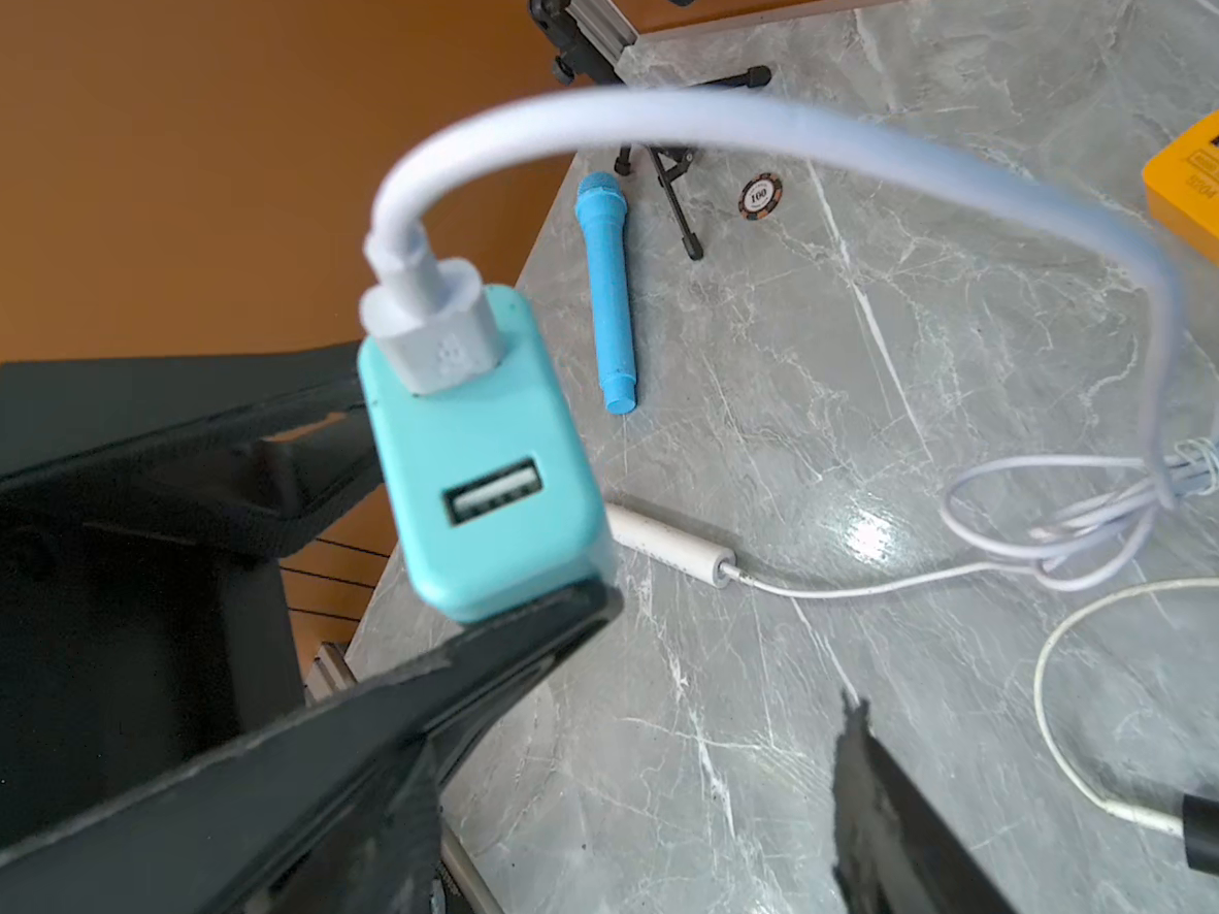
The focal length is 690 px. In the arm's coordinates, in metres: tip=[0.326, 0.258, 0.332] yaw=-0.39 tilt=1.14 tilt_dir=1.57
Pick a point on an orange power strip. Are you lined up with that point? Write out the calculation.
Orange power strip: at (1199, 188)
Where the gripper would land if it went straight down: (1101, 809)
Gap right in the image ≈ 0.119 m
Gap up in the image ≈ 0.245 m
Image right, in the arm's axes = (cos(yaw), sin(yaw)) = (cos(-0.39), sin(-0.39)) = (0.925, -0.380)
Image up, in the arm's axes = (-sin(yaw), cos(yaw)) = (0.380, 0.925)
Move = gap right × image right + gap up × image up = 0.119 × (0.925, -0.380) + 0.245 × (0.380, 0.925) = (0.203, 0.181) m
New position = tip + move = (0.326, 0.258) + (0.203, 0.181) = (0.529, 0.439) m
Length of the move = √(0.203² + 0.181²) = 0.272 m
Lined up (within 0.02 m)? 0.272 ≥ 0.02, so no
